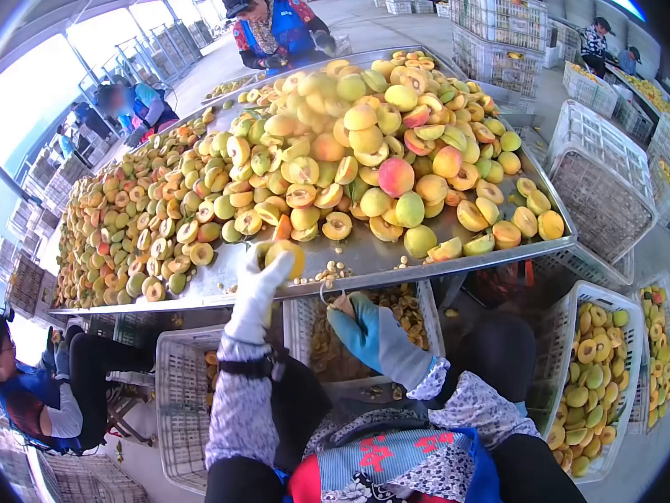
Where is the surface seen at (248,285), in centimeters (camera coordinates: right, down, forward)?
(-12.2, 4.7, 34.7)

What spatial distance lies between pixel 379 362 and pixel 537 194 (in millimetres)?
465

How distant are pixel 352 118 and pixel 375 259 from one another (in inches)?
10.58

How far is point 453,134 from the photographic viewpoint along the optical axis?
414 millimetres

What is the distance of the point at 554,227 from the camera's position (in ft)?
1.194

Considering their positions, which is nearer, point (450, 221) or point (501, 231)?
point (501, 231)

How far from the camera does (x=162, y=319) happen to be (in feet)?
3.494

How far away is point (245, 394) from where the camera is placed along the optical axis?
0.976 ft

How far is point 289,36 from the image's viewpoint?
37.71 inches

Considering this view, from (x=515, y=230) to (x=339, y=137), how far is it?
0.375 metres

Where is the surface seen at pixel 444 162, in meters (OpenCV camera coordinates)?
(0.203, -0.165, 0.425)

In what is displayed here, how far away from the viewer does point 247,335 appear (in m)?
0.334

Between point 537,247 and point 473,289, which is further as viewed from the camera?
point 473,289

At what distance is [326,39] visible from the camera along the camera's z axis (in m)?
0.934

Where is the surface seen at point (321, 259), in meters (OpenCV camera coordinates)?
(-0.026, 0.017, 0.512)

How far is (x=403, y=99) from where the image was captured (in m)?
0.424

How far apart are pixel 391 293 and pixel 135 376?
1.117m

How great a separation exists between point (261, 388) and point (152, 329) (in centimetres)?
101.2

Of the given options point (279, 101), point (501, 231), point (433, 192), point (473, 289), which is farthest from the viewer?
point (473, 289)

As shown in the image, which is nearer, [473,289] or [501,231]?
[501,231]

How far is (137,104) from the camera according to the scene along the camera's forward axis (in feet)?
3.775

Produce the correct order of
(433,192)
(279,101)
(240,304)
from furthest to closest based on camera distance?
(279,101), (433,192), (240,304)

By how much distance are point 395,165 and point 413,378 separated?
1.103ft
